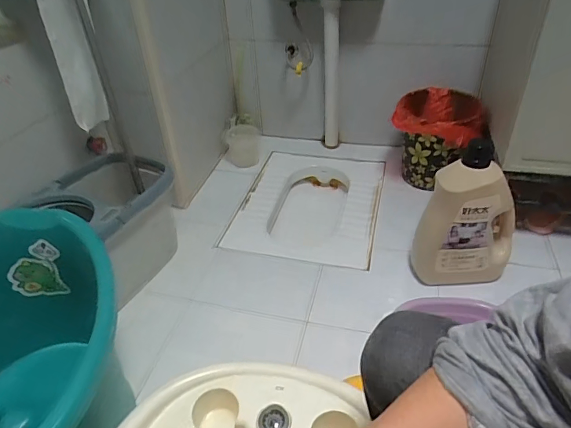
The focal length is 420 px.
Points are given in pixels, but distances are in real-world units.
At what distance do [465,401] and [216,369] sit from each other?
44.3 cm

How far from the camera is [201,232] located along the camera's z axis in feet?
4.04

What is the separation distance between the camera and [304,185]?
5.106 feet

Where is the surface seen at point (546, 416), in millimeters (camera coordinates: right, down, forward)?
(179, 139, 289)

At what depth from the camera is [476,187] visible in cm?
87.8

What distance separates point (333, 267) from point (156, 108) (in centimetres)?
65.9

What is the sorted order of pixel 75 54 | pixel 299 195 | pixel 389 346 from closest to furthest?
pixel 389 346 → pixel 75 54 → pixel 299 195

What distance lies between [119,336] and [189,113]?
28.21 inches

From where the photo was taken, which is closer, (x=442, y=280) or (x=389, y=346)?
(x=389, y=346)

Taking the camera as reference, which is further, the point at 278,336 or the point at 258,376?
the point at 278,336

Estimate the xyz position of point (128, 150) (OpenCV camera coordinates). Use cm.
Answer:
(-40.6, -16.5, 108.5)

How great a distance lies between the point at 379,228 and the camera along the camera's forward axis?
47.94 inches

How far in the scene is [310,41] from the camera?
1258mm

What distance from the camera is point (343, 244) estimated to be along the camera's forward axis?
1.20 meters

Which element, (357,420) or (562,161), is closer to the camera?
(357,420)

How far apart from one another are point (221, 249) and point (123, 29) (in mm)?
611

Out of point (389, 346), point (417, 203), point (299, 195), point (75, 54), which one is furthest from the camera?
point (299, 195)

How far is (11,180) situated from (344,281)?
906 millimetres

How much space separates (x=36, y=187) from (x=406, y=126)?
1.03 m

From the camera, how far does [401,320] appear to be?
16.00 inches

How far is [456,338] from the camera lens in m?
0.34

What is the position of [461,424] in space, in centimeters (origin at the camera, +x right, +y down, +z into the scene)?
(12.3, 14.7, 29.4)

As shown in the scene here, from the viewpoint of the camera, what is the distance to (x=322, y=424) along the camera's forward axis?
608mm
